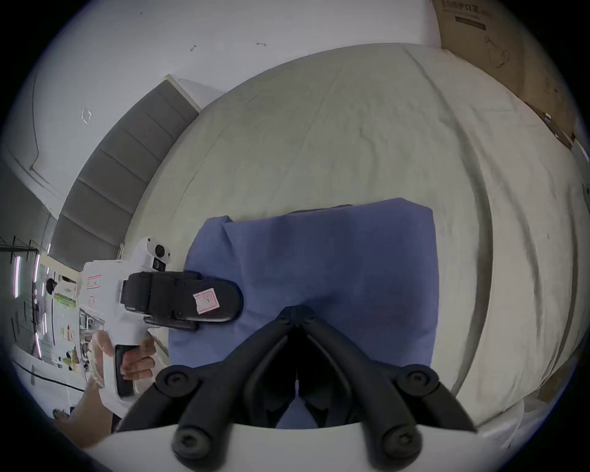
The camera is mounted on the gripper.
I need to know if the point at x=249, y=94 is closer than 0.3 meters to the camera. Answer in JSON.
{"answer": false}
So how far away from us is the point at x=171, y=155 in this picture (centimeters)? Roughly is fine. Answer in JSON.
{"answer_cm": 58}
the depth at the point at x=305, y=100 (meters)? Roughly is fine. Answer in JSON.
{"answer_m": 0.28}
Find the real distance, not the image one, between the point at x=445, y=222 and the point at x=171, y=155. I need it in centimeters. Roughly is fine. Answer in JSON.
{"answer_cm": 89}
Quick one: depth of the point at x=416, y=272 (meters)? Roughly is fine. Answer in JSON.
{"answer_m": 0.10}
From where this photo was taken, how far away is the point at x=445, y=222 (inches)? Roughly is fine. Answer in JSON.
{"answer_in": 4}
